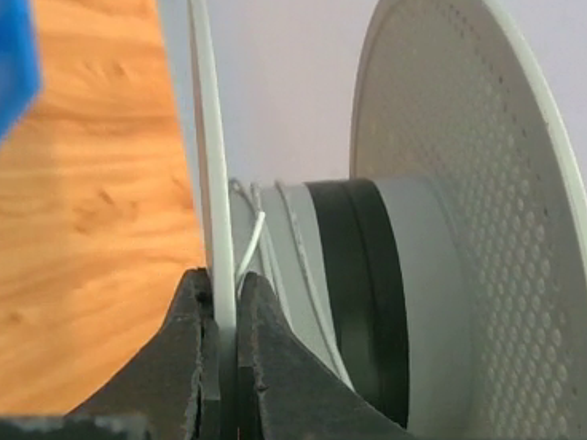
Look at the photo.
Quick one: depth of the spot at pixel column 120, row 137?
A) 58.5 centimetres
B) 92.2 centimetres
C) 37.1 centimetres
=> A
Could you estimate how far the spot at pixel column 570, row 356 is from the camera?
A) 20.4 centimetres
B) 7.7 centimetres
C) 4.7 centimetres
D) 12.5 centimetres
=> D
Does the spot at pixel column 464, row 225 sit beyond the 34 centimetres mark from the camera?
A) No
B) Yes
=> A
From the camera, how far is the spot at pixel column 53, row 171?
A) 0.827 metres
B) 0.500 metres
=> B
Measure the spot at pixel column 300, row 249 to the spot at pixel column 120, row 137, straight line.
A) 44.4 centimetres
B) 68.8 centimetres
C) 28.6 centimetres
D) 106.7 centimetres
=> A
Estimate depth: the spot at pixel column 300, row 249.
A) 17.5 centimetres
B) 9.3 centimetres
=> A
